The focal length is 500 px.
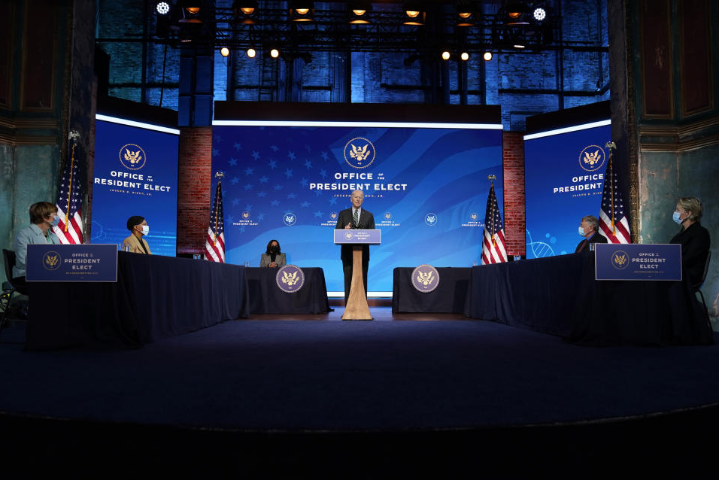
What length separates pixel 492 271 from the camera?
6.27 metres

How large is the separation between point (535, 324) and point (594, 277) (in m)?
1.23

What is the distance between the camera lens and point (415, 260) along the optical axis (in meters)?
10.7

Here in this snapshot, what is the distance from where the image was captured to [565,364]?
2.96m

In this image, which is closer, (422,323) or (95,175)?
(422,323)

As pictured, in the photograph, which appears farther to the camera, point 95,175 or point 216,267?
point 95,175

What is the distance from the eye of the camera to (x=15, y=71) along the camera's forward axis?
6.38 m

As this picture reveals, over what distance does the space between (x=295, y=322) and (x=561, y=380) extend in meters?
3.96

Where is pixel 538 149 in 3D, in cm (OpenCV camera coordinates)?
(400, -202, 1107)

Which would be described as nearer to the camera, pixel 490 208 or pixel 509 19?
pixel 490 208

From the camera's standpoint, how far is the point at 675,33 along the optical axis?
6.36m

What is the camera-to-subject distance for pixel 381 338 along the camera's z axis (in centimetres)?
425

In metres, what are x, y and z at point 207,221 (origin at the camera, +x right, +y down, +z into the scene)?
(-3.38, -0.41, 11.06)

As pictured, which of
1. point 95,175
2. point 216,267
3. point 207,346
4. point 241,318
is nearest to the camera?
point 207,346

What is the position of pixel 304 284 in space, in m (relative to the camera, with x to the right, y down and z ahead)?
(-0.82, 0.67, 7.44)

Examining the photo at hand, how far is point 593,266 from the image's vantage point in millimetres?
3914

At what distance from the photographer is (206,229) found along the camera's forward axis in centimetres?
1105

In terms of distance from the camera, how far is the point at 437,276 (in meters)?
7.29

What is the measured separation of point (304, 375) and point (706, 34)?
21.7 feet

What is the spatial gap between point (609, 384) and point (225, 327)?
400 cm

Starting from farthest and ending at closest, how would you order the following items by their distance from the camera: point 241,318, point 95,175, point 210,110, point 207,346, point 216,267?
point 210,110
point 95,175
point 241,318
point 216,267
point 207,346

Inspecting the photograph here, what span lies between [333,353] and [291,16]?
7.67 meters

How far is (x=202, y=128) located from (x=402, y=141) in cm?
456
